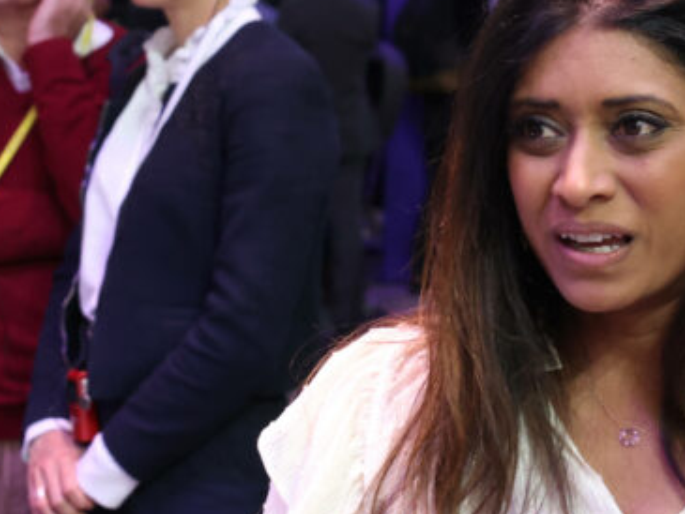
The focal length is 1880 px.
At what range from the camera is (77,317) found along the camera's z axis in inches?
137

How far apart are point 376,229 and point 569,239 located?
10.9 meters

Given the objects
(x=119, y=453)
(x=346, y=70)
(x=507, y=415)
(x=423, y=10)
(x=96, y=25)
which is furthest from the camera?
(x=423, y=10)

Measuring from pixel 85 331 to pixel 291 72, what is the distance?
611mm

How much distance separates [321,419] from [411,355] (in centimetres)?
14

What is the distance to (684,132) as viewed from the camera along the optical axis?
6.68 feet

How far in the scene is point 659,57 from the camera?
2.03 m

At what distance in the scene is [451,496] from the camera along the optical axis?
197 centimetres

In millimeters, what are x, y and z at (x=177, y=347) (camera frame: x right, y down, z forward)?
(-273, 153, 3216)

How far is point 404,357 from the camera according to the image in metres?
2.14

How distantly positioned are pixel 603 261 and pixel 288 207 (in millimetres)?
1270

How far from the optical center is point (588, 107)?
2.03m

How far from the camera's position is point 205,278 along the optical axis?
10.7 ft

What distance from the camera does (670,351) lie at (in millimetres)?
2063

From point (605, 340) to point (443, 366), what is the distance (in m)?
0.20

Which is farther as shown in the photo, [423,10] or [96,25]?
[423,10]

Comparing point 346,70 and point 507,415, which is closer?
point 507,415

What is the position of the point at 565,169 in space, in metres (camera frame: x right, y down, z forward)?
(0.24, -0.09, 2.01)

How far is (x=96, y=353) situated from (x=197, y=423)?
8.8 inches

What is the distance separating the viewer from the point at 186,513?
3.27 metres

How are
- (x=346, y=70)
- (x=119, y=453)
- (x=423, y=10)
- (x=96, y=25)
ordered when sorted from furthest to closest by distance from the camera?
(x=423, y=10)
(x=346, y=70)
(x=96, y=25)
(x=119, y=453)

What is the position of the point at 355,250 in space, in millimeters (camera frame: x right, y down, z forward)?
(59, -28, 8194)

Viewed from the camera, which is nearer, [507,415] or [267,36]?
[507,415]
